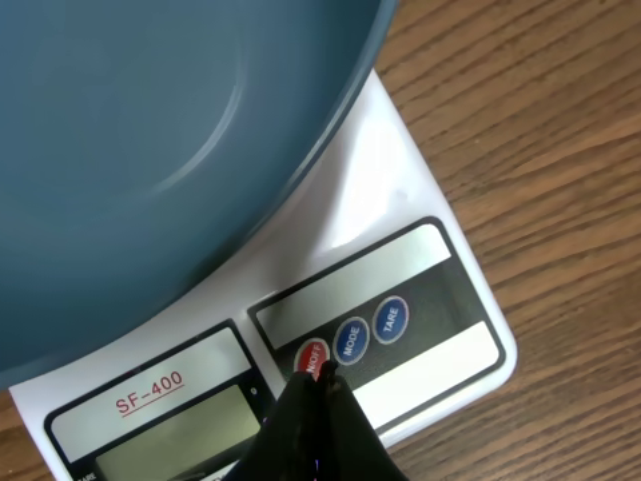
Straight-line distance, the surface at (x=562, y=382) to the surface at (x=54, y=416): 17.3 cm.
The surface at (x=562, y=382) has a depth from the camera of 15.6 cm.
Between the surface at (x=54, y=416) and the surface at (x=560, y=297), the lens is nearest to the surface at (x=54, y=416).
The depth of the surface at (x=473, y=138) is 16.4 cm.
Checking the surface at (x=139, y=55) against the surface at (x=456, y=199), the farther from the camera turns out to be the surface at (x=456, y=199).
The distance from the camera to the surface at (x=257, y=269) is 13.8 cm.
